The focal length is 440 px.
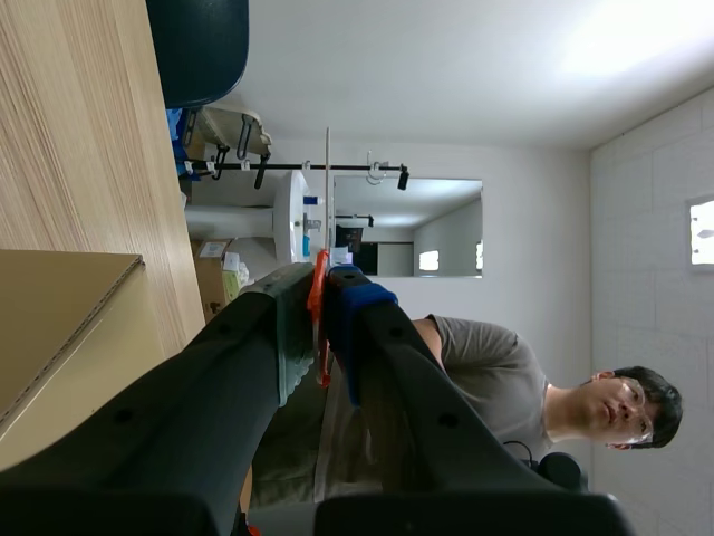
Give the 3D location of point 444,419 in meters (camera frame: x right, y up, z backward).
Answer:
(0.013, -0.024, -0.067)

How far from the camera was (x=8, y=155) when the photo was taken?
0.796 feet

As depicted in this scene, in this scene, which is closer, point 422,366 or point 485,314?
point 422,366

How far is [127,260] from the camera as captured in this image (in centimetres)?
15.9

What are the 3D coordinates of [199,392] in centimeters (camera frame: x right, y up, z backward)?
(-2.7, -2.1, -7.0)

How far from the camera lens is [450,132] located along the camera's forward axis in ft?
7.406

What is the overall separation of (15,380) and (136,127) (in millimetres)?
343

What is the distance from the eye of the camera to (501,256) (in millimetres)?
2453

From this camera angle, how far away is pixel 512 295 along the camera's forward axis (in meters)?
2.456

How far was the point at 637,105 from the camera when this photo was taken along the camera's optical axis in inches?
74.08

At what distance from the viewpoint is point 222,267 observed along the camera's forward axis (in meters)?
2.043

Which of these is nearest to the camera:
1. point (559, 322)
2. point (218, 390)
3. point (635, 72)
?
point (218, 390)

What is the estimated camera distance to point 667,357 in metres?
1.918

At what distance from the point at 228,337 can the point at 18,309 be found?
0.088m

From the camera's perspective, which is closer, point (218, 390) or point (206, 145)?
point (218, 390)

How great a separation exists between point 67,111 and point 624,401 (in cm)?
104.7

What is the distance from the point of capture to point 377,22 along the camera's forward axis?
1.395m

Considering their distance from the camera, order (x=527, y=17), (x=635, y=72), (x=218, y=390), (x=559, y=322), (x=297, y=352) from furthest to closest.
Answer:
(x=559, y=322)
(x=635, y=72)
(x=527, y=17)
(x=297, y=352)
(x=218, y=390)

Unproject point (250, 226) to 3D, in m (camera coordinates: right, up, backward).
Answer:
(-0.597, 0.206, -2.302)

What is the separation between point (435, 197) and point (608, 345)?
1.251m

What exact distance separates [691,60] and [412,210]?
1.590 metres

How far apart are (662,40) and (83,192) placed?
69.45 inches

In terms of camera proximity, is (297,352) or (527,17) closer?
(297,352)
